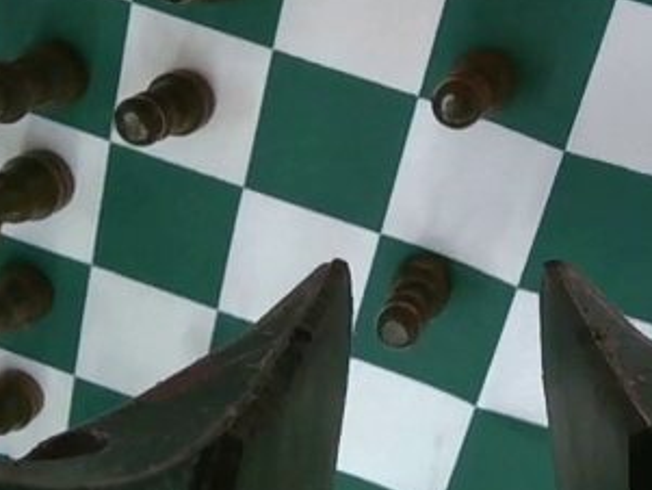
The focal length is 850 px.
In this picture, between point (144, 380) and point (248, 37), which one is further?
point (144, 380)

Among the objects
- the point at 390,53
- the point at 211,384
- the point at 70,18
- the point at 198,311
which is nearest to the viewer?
the point at 211,384

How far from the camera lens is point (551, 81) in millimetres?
187

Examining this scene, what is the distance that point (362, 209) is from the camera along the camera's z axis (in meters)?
0.214

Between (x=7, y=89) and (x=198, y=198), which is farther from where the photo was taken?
(x=198, y=198)

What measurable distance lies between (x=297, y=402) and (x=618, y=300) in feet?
0.426

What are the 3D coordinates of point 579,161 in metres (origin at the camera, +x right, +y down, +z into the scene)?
(0.059, -0.019, 0.193)

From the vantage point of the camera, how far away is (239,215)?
226 mm

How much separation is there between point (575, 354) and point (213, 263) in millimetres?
142

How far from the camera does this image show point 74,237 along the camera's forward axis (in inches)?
9.56

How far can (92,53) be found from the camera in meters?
0.220

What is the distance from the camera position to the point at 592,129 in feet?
0.619

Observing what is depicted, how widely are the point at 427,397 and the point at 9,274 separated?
0.387ft

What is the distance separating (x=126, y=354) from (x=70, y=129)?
65 millimetres

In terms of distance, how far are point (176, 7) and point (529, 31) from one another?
0.085 m

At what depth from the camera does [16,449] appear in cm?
27.9

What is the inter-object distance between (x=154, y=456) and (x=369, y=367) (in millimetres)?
160

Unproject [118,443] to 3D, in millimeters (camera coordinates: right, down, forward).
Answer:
(-17, 17, 79)

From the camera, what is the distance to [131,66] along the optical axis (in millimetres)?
218

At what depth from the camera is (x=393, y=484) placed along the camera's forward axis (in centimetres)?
24.4

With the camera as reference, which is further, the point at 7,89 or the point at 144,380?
the point at 144,380

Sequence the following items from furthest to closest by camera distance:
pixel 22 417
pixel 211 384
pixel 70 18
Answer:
pixel 22 417, pixel 70 18, pixel 211 384

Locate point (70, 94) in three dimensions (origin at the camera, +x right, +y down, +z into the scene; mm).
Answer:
(-62, -38, 219)
